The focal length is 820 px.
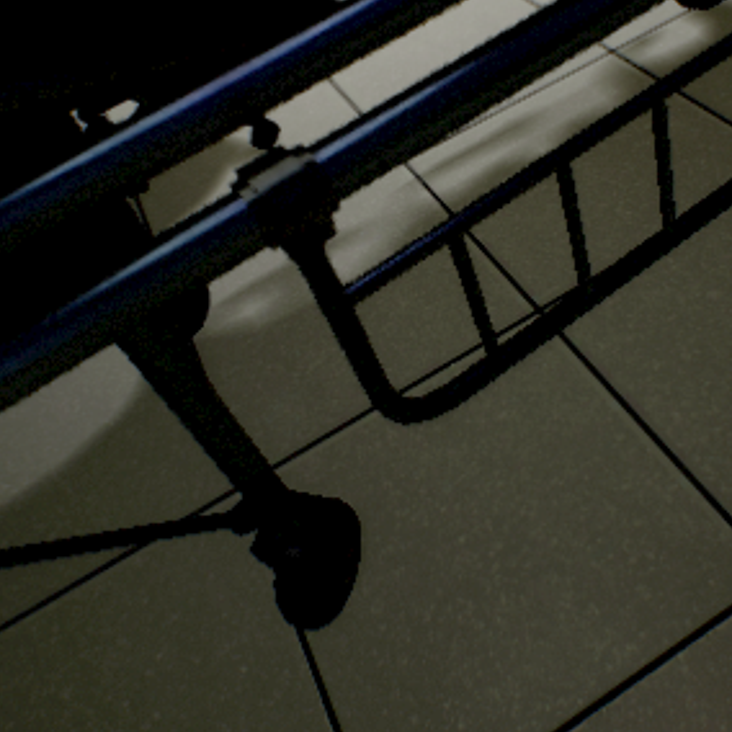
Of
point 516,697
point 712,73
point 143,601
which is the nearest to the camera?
point 516,697

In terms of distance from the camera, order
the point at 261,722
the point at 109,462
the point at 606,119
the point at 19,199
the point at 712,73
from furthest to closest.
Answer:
1. the point at 712,73
2. the point at 109,462
3. the point at 261,722
4. the point at 606,119
5. the point at 19,199

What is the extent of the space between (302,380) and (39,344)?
813 mm

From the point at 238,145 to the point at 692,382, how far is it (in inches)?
44.9

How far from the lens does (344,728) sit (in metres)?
0.99

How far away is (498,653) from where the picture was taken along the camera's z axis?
0.97 meters

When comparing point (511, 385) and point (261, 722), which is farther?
point (511, 385)

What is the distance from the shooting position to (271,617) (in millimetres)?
1097

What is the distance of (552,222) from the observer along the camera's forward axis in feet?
4.44

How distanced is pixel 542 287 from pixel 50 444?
0.83 m

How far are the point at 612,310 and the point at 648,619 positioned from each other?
0.45 m

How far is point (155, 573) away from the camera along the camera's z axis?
3.92 ft

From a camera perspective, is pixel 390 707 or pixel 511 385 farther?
pixel 511 385

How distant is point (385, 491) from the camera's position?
115 centimetres

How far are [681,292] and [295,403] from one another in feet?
1.99

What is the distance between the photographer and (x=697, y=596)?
0.93 meters

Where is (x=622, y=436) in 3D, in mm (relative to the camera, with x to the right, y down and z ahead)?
(339, 89, 1075)

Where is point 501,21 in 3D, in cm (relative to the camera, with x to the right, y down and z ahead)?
(32, -80, 180)

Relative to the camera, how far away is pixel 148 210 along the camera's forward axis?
176cm

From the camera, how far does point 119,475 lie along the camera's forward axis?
133 centimetres

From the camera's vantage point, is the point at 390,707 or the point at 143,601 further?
the point at 143,601

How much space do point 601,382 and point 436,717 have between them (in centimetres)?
47

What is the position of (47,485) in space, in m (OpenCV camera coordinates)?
(-0.48, 0.17, 1.36)
